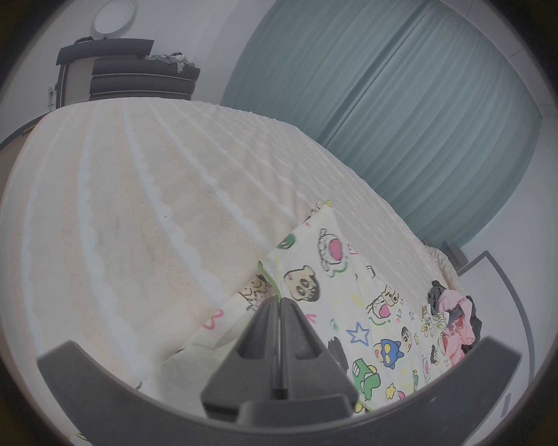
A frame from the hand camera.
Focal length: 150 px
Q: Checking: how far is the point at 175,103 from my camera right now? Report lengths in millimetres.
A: Somewhere near 355 millimetres.
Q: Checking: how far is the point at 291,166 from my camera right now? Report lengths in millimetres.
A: Somewhere near 382 millimetres.
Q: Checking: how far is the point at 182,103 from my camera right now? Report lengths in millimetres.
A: Somewhere near 380 millimetres.
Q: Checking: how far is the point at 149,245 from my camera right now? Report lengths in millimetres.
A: Somewhere near 105 millimetres.
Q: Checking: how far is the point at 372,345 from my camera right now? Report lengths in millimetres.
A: Somewhere near 127 millimetres.
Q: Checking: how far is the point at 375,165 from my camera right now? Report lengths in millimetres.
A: Somewhere near 1150 millimetres.
